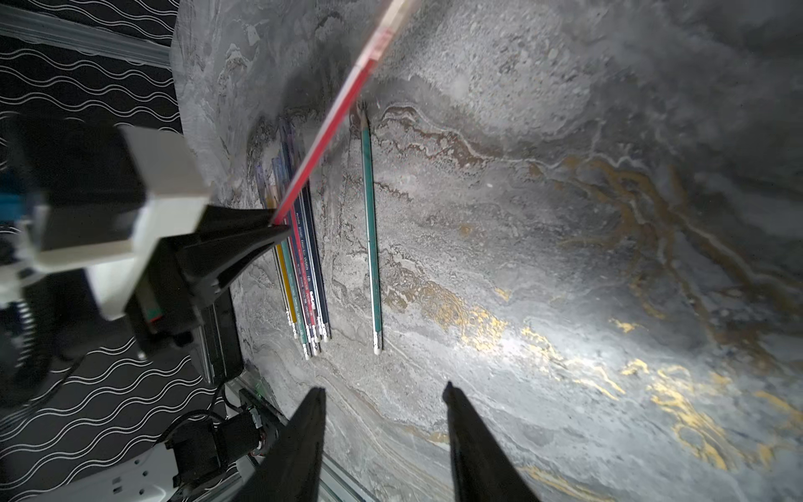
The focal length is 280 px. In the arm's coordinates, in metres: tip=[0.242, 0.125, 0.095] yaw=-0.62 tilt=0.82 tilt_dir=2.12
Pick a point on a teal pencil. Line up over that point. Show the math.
Teal pencil: pixel (361, 108)
Going straight down, the gripper lands at: (502, 322)
Error right in the image ~ -0.118 m
Error up in the image ~ 0.126 m
Image right, in the arm's axes = (cos(yaw), sin(yaw)) = (cos(-0.62), sin(-0.62)) = (0.814, -0.581)
Image up, in the arm's axes = (-sin(yaw), cos(yaw)) = (0.581, 0.814)
Move = error right * image right + error up * image up = -0.118 * (0.814, -0.581) + 0.126 * (0.581, 0.814) = (-0.023, 0.171) m
New position = tip + move = (0.242, 0.125) + (-0.023, 0.171) = (0.219, 0.296) m
Length of the move = sqrt((-0.023)**2 + 0.171**2) = 0.173 m
Lined up before the move (within 0.02 m)? 0.173 >= 0.02, so no
